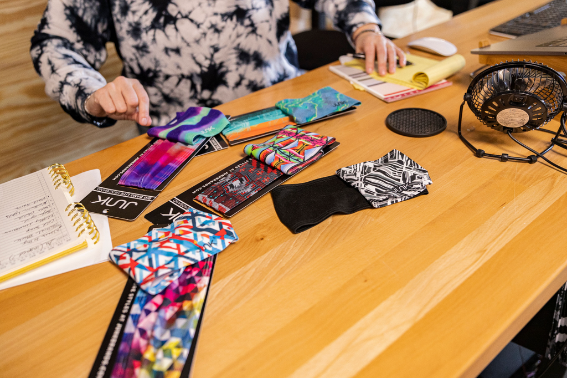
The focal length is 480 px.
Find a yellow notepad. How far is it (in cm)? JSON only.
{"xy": [418, 71], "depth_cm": 86.5}
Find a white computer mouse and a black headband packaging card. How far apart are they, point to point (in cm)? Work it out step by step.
White computer mouse: pixel (434, 46), depth ≈ 96.3 cm
Black headband packaging card: pixel (229, 184), depth ≈ 64.9 cm
Gap in the image plane ≈ 46.5 cm
Depth gap = 96.3 - 64.9 = 31.4 cm
Total distance = sqrt(gap in the image plane^2 + depth gap^2) = sqrt(46.5^2 + 31.4^2) = 56.1 cm
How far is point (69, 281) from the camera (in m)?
0.55
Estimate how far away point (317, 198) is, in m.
0.62
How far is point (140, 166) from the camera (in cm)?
68.5
